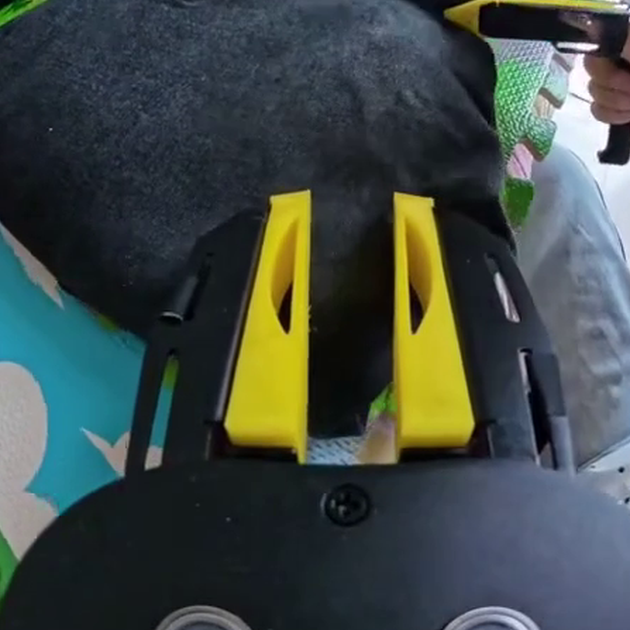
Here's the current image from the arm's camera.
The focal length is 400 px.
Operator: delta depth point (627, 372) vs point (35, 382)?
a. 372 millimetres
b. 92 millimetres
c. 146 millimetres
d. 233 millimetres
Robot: c
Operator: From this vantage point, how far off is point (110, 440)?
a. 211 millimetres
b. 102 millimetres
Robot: a
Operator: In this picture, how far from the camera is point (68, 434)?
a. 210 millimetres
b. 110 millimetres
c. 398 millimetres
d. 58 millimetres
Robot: a
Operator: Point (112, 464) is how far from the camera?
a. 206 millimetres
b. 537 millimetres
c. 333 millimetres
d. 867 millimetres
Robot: a
